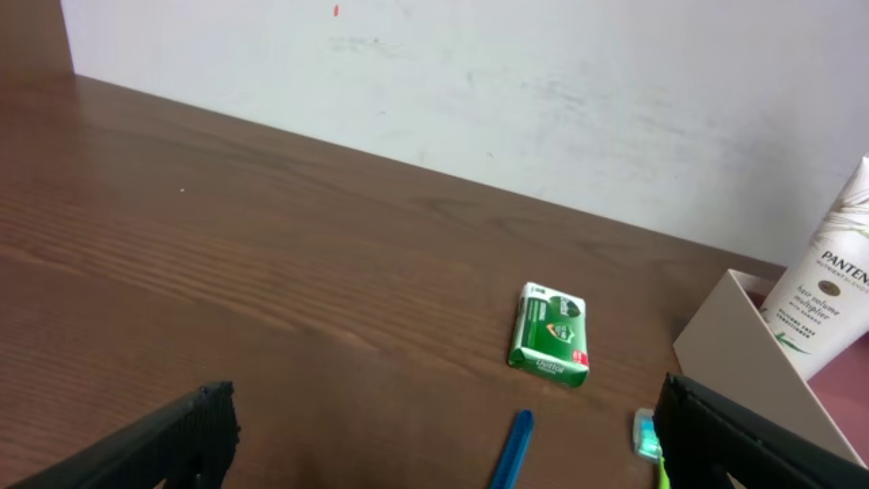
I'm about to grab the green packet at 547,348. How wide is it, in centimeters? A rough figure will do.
About 6 cm
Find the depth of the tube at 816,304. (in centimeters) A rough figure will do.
About 29 cm
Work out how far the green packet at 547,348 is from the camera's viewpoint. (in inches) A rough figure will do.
About 13 in
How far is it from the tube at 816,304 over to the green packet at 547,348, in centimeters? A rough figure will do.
About 18 cm
